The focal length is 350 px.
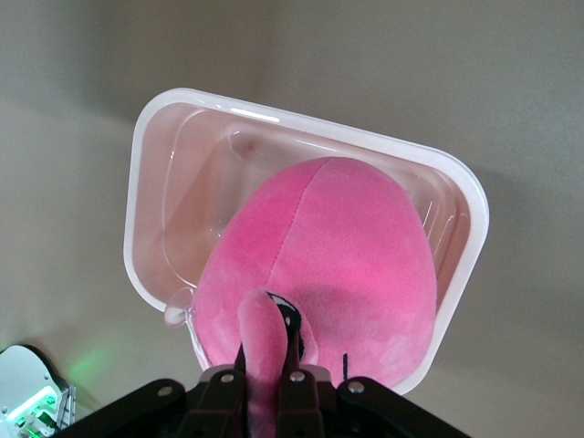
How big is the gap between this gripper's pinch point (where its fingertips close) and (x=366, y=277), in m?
0.061

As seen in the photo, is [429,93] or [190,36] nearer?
[429,93]

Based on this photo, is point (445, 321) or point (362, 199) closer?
point (362, 199)

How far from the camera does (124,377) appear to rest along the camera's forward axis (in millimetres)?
655

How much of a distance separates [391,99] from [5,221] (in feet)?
2.360

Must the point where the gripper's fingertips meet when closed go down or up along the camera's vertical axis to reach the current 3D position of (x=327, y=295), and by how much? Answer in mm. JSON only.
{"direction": "up", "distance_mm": 23}

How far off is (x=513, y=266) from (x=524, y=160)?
0.393ft

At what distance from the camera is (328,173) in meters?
0.213

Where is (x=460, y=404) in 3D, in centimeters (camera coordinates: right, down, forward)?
(21.6, 24.0, 45.6)

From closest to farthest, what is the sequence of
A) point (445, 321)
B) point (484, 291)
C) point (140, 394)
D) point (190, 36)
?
point (140, 394) < point (445, 321) < point (484, 291) < point (190, 36)

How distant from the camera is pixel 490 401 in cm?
44.2

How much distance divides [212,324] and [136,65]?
450mm

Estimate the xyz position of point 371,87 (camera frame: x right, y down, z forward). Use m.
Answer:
(0.088, -0.151, 0.399)

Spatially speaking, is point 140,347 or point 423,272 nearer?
point 423,272

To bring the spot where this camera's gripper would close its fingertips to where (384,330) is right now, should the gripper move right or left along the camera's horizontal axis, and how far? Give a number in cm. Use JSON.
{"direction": "right", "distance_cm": 5.9}

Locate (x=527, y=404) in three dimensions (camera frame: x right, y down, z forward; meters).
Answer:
(0.286, 0.225, 0.428)

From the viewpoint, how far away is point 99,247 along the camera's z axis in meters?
0.595

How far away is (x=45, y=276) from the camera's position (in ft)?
2.168

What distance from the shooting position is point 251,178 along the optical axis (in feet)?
1.541

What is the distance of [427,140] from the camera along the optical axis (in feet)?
1.291

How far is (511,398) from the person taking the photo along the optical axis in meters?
0.432

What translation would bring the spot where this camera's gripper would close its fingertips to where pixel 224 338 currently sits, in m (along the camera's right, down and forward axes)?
(-0.023, -0.002, 0.007)

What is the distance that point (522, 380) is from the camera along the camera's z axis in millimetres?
423

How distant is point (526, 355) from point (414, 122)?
30.5 centimetres

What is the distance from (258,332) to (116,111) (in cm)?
50.3

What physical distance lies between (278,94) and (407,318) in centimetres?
33.0

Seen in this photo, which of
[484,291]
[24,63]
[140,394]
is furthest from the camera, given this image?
[24,63]
